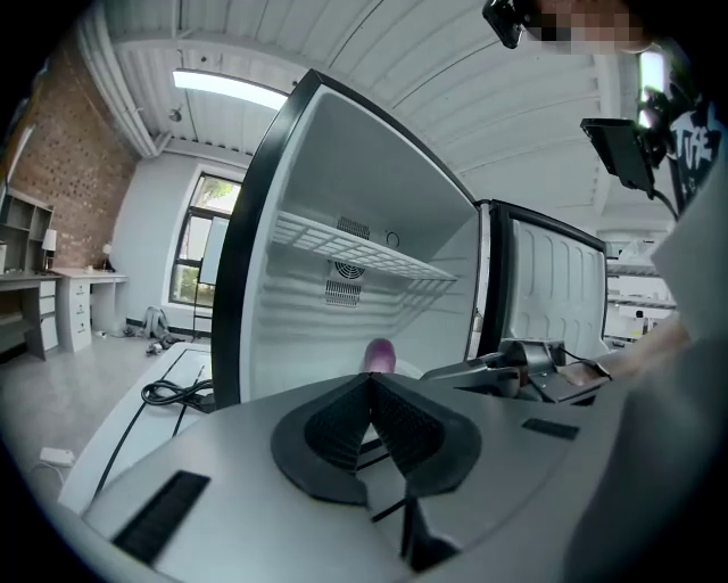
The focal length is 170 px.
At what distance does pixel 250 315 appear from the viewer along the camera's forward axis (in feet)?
0.373

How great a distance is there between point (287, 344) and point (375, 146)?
0.381m

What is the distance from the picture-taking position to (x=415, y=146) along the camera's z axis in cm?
20.4

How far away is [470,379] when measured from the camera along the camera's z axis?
158 mm

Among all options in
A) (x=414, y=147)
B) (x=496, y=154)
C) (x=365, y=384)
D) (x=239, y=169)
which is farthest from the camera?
(x=239, y=169)

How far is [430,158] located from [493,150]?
7.656ft

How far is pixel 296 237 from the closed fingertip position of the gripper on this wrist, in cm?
19.9

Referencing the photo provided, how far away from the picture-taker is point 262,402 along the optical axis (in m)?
0.066

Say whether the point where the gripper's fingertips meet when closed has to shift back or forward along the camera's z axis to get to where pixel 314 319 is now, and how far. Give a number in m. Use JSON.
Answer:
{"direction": "forward", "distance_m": 0.246}

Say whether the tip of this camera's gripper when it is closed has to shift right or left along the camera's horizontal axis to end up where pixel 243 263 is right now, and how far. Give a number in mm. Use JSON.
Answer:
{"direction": "left", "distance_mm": 95}

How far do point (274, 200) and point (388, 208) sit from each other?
0.980ft

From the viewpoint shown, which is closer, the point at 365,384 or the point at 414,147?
the point at 365,384

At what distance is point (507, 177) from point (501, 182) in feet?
0.502

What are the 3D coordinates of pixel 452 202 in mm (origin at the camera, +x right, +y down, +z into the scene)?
(177, -183, 308)

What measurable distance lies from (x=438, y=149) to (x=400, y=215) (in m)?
2.197

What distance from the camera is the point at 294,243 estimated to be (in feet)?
0.827

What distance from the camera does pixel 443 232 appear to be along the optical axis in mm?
391

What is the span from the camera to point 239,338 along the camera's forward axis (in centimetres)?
10.8

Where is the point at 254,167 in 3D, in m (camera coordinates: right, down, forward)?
(-0.087, -0.096, 0.103)

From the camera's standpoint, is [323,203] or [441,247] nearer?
[323,203]

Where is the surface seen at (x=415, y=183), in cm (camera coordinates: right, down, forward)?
(9.0, -19.5, 27.6)

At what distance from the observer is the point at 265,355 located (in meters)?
0.298

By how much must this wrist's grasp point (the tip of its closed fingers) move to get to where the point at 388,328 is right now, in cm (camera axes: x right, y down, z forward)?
(5.6, 5.2, 36.5)

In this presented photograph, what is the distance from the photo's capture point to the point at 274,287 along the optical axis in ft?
0.999

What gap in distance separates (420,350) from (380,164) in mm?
407

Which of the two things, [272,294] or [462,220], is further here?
[462,220]

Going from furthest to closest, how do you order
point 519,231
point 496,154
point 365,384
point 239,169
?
point 239,169 > point 496,154 > point 519,231 > point 365,384
